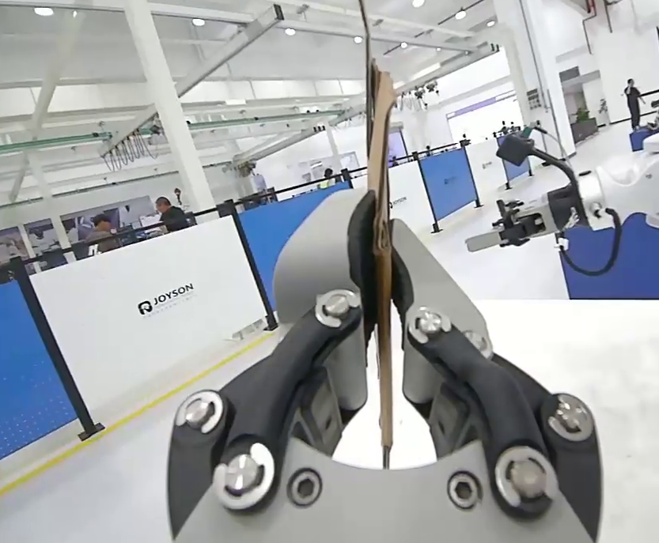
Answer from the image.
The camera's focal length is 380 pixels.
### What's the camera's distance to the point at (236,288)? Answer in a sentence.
Measured from the camera, the point at (236,288) is 321 centimeters away.

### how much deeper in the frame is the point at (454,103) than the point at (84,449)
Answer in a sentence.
The point at (454,103) is more remote from the camera than the point at (84,449) by 403 centimeters.

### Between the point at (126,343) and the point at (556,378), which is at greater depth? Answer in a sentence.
Ranking the point at (126,343) and the point at (556,378) by depth, the farther comes out as the point at (126,343).

